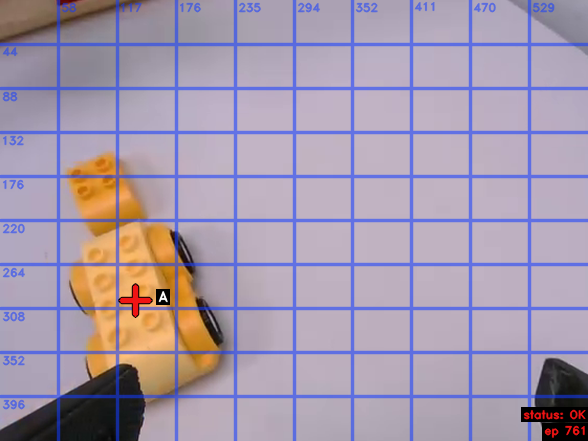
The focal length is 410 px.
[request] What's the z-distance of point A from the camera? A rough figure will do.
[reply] About 198 mm
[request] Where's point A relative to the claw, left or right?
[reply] Left
